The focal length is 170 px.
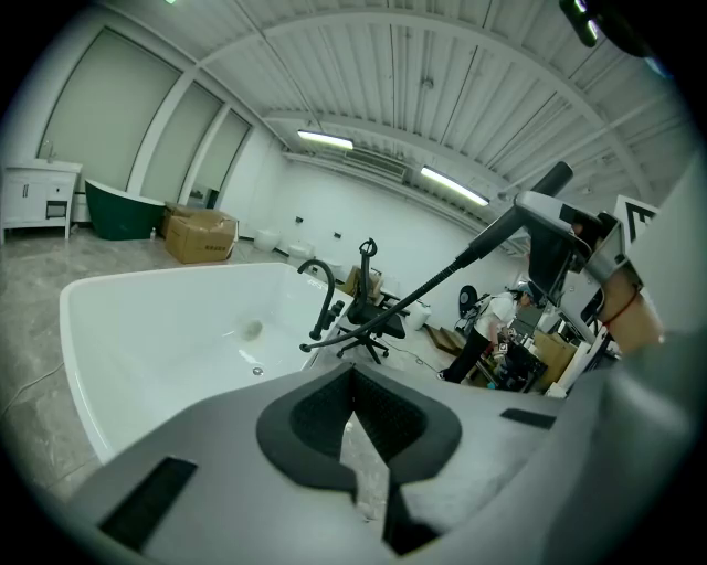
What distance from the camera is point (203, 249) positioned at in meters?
1.723

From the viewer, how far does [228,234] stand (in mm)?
1971

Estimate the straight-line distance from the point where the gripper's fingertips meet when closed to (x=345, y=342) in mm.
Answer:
1760

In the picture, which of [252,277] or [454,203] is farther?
[454,203]

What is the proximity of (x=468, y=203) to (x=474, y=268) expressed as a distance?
143.8cm

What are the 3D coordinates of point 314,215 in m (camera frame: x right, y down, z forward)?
(-0.911, -1.635, 3.851)

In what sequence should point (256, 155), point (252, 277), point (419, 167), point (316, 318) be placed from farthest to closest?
point (256, 155)
point (419, 167)
point (316, 318)
point (252, 277)

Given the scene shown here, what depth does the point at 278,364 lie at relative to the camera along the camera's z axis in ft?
3.093

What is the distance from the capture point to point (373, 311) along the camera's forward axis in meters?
1.648

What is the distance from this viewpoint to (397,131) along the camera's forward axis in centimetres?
188.7

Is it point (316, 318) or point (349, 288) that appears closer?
point (316, 318)

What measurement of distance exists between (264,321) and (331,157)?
12.379 ft

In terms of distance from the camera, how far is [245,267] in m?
0.966

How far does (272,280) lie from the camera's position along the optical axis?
126.8 centimetres

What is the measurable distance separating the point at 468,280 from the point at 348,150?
376.1cm

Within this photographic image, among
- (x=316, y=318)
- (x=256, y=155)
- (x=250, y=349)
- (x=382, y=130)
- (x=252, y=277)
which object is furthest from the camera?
(x=256, y=155)

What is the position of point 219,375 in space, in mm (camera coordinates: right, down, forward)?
(-693, 489, 671)

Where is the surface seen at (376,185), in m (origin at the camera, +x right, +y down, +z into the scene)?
(0.553, -2.201, 3.457)

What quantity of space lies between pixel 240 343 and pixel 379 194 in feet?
12.430

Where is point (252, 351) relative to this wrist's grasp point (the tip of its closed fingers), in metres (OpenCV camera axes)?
(-0.638, 0.385, 0.817)

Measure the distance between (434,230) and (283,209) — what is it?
3743 millimetres

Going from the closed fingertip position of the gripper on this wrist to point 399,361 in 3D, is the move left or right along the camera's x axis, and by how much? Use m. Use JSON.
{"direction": "right", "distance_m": 0.547}

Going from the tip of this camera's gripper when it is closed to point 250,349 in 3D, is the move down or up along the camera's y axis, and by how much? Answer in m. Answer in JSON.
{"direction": "down", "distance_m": 0.375}

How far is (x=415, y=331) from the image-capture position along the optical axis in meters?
3.025

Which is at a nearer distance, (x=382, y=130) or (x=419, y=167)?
(x=382, y=130)

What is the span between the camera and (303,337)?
1.292 meters

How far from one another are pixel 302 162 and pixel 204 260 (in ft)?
11.549
